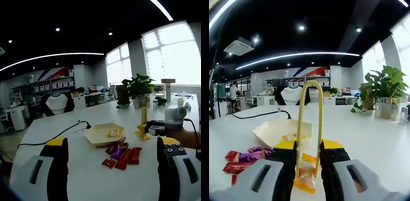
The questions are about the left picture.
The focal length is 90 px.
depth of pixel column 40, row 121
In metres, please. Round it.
0.75 metres.
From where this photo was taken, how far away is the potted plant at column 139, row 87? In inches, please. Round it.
Estimated at 33 inches.
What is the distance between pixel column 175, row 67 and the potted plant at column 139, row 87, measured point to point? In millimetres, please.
I get 1707 millimetres.
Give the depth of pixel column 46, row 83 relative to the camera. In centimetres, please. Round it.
Roughly 420 centimetres from the viewpoint.
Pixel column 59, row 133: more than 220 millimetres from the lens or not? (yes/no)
Yes
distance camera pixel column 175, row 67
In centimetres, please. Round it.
Pixel column 175, row 67 sits about 146 centimetres away.
